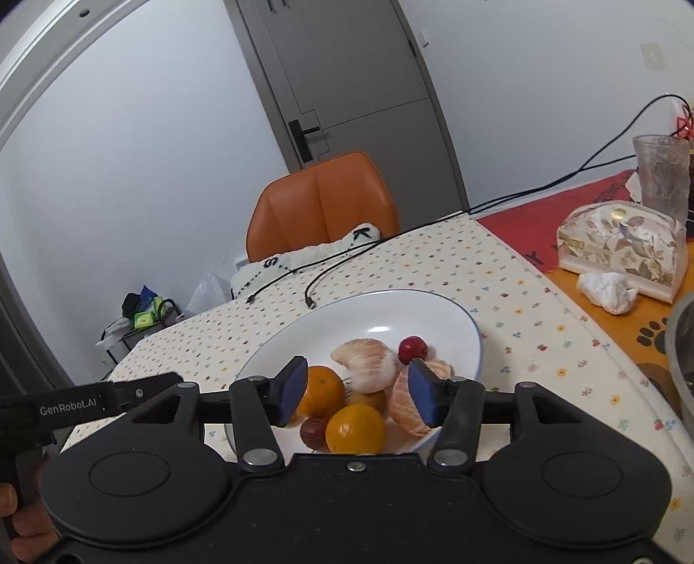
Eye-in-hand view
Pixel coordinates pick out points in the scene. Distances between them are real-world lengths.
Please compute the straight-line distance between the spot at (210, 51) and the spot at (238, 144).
Approx. 60.6 cm.
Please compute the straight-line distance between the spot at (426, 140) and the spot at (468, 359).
Approx. 166.8 cm.
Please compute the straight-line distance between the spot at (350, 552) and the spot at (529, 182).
Approx. 127.1 cm.
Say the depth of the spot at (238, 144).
Approx. 153.9 cm.
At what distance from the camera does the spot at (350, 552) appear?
Approx. 3.4 cm.
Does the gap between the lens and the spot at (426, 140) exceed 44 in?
Yes.
